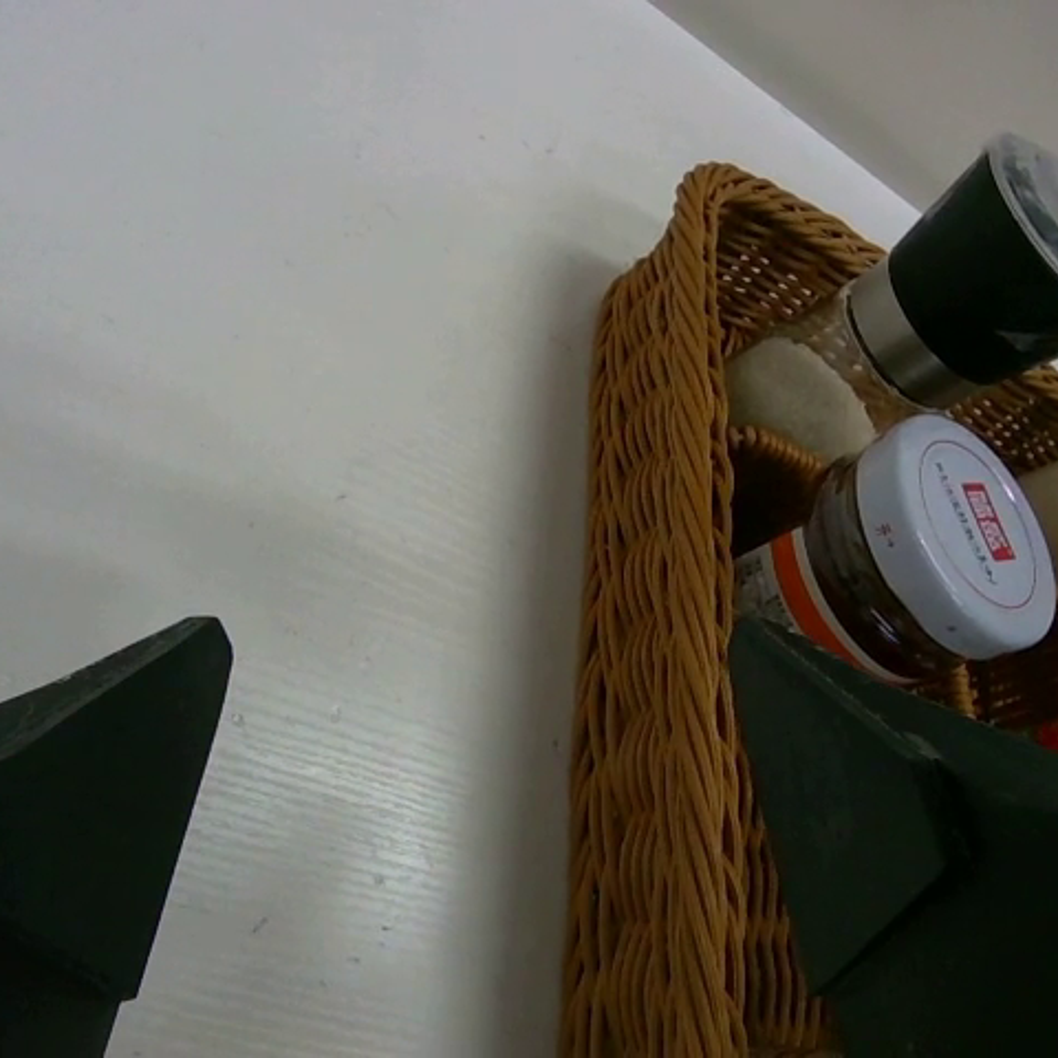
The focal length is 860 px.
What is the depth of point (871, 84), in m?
0.519
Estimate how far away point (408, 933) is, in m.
0.203
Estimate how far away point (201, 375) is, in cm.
23.4
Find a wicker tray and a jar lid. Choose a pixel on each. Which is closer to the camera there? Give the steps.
Wicker tray: pixel (682, 964), depth ~ 17.1 cm
Jar lid: pixel (951, 530), depth ~ 19.9 cm
Compare the depths: 17.1 < 19.9
Closer to the camera: wicker tray
